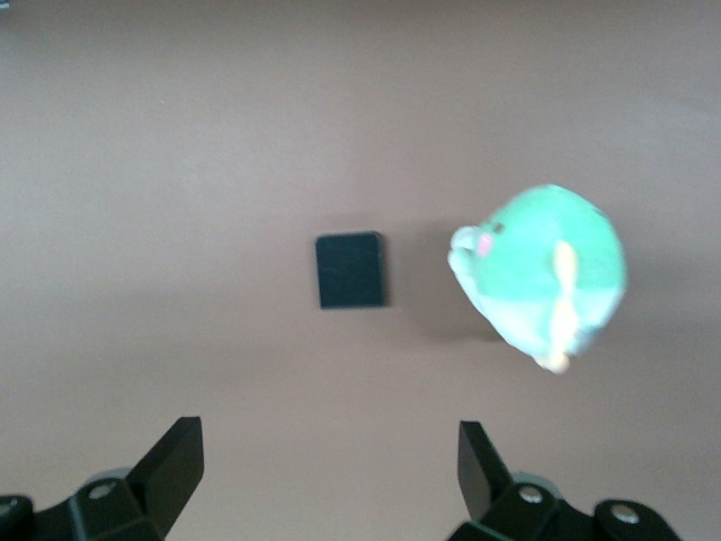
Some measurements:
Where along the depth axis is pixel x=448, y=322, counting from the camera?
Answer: Around 49 centimeters
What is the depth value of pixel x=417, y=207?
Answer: Around 47 centimeters
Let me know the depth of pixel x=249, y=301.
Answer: Around 52 centimeters
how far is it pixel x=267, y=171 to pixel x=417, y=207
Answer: Around 17 centimeters
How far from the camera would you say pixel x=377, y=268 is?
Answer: Around 48 centimeters
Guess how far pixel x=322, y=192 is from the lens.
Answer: Around 48 centimeters
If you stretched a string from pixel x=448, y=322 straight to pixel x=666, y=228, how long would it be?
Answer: Around 24 centimeters
